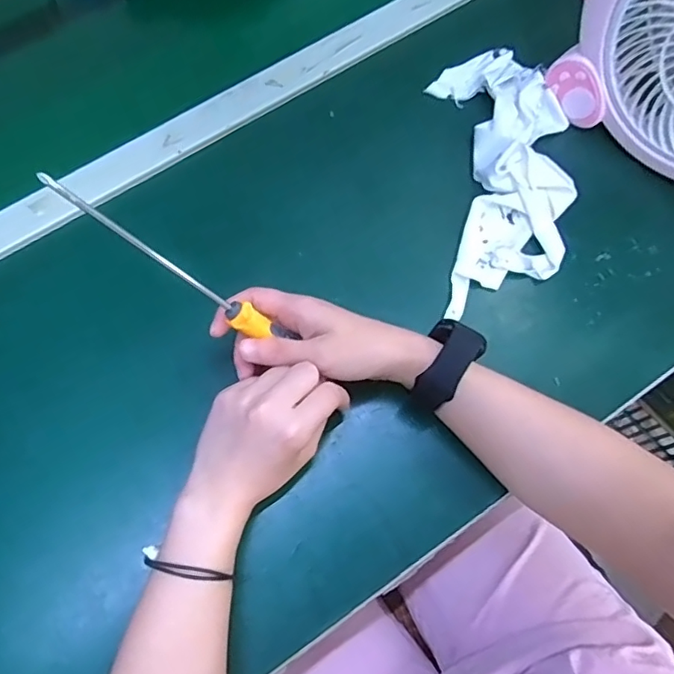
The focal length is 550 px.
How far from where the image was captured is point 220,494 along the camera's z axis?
36.1cm

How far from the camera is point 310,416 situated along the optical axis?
1.194 ft

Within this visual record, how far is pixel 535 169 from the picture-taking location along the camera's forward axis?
493 millimetres

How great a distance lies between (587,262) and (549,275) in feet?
0.12

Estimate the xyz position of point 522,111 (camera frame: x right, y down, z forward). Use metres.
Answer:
(0.167, -0.206, 0.531)

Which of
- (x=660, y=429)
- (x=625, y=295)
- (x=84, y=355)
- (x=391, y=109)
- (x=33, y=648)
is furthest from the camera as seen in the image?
(x=660, y=429)

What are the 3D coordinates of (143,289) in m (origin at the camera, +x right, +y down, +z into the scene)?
(-0.163, -0.040, 0.448)

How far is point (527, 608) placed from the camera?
0.51 m

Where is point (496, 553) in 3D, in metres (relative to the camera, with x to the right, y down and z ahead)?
(0.150, 0.209, 0.541)

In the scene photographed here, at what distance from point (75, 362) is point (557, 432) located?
36.7cm

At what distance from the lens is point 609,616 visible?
0.51 meters

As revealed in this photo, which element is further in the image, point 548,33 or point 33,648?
point 548,33

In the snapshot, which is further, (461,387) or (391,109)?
(391,109)

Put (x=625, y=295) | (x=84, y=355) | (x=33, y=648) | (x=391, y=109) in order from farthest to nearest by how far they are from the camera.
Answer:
(x=391, y=109) → (x=625, y=295) → (x=84, y=355) → (x=33, y=648)

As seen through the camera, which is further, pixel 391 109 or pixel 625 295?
pixel 391 109

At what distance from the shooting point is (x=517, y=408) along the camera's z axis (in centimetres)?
39.9

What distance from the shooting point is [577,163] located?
523 millimetres

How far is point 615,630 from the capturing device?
50.4 cm

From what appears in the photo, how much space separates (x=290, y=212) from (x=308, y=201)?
0.02 m

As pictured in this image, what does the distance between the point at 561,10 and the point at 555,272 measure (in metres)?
0.23

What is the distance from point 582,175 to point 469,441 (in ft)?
0.89

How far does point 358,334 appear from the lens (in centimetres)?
39.0

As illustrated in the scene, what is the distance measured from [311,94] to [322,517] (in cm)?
39.7
